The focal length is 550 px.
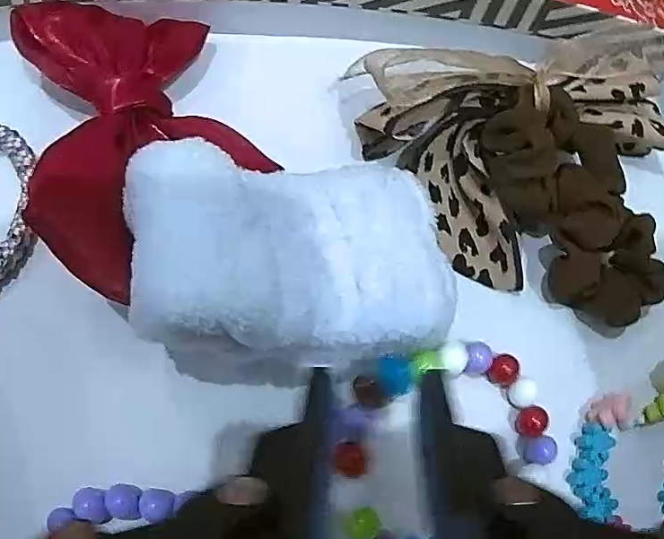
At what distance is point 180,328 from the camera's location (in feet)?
0.356

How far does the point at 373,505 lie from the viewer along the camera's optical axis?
0.461ft

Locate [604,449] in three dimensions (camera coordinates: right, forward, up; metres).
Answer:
(0.083, 0.150, -0.057)

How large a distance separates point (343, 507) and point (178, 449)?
4.7 centimetres

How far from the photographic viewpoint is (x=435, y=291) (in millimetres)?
131

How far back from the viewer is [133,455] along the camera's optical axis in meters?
0.136

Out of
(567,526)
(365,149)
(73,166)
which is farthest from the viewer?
(365,149)

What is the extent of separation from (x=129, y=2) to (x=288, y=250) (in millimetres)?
121

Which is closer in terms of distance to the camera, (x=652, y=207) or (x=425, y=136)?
(x=425, y=136)

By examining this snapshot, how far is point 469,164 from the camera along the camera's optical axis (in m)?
0.171

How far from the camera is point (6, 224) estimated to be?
15.2cm

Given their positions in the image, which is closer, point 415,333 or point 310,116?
point 415,333

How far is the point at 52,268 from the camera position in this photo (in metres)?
0.150

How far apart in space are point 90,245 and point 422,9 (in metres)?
0.140

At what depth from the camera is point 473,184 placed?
17.1cm

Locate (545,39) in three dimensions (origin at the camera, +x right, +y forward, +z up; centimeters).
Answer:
(8.4, 19.5, 9.2)

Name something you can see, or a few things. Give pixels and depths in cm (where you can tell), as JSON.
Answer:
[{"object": "leopard bow", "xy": [469, 147], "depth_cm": 17.0}, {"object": "brown scrunchie", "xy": [595, 228], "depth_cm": 15.7}, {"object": "red bow", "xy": [110, 93], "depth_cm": 14.8}, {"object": "multicolour bead bracelet", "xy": [505, 398]}, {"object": "purple bead bracelet", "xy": [128, 501]}, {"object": "white fluffy band", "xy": [290, 273]}]

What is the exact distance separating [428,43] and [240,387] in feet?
0.471
